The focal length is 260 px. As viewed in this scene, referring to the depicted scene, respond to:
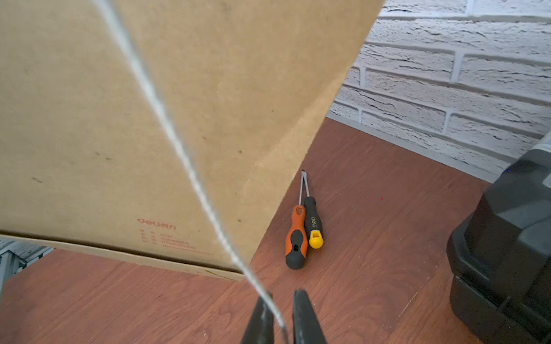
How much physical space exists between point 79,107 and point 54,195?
0.076 metres

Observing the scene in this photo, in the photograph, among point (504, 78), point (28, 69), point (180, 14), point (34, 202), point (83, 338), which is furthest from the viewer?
point (83, 338)

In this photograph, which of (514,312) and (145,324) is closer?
(514,312)

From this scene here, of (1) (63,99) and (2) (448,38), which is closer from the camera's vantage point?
(1) (63,99)

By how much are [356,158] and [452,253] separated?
27.3cm

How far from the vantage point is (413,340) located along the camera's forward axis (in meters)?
0.271

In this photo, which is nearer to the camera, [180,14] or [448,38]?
[180,14]

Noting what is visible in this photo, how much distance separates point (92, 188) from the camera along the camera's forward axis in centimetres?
13.2

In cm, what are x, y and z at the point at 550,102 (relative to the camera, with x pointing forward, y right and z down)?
(29.7, 33.9, -8.0)

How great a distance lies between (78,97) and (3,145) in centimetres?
6.5

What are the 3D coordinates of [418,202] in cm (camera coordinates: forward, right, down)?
(38.3, 21.9, 4.2)

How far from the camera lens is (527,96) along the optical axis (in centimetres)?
31.3

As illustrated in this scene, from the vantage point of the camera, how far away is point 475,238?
0.201 meters

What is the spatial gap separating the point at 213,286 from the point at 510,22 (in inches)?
19.59

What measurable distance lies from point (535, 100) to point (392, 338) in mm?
326

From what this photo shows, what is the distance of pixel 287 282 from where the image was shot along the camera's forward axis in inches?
13.74

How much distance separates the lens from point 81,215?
152mm

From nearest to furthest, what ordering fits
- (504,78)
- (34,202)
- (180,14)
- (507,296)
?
(180,14)
(34,202)
(507,296)
(504,78)

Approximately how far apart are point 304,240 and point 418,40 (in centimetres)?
34.3

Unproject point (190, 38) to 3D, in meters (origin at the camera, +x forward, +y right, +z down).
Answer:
(0.070, -0.023, -0.034)

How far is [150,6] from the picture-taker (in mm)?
66

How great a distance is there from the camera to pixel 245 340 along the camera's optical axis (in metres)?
0.073

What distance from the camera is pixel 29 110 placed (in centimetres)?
10.2
